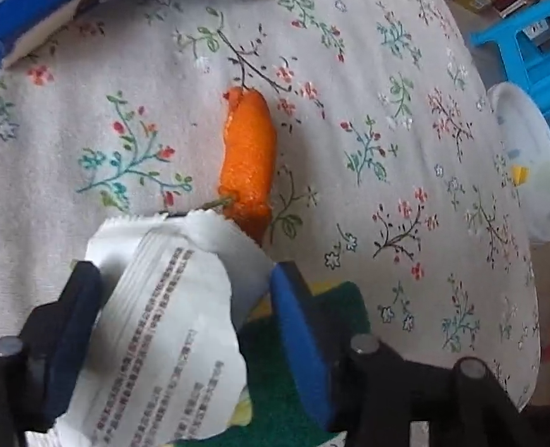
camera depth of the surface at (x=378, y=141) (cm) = 21.9
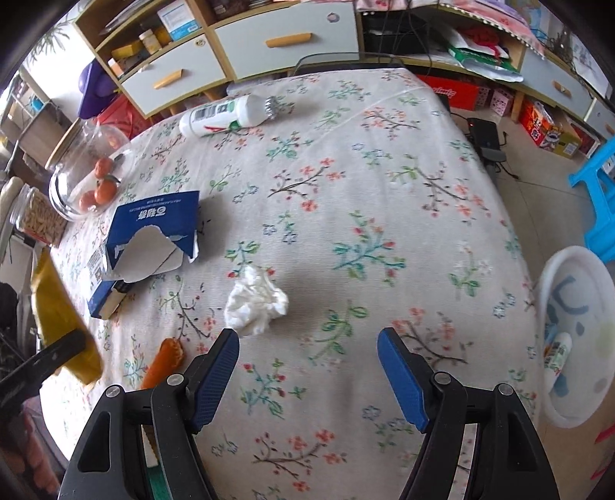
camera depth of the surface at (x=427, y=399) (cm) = 6.4
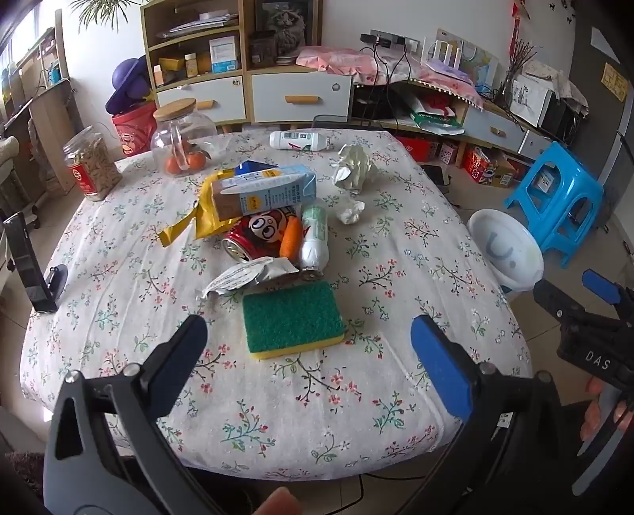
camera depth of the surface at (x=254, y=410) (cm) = 18.0
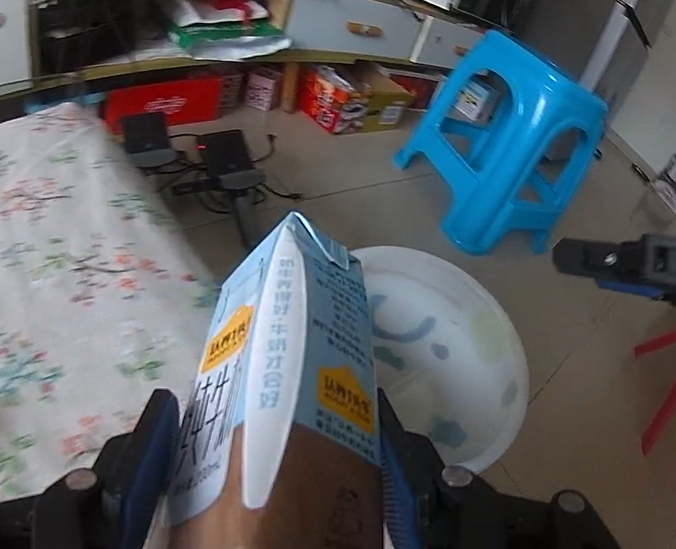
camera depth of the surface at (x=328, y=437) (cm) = 8.2
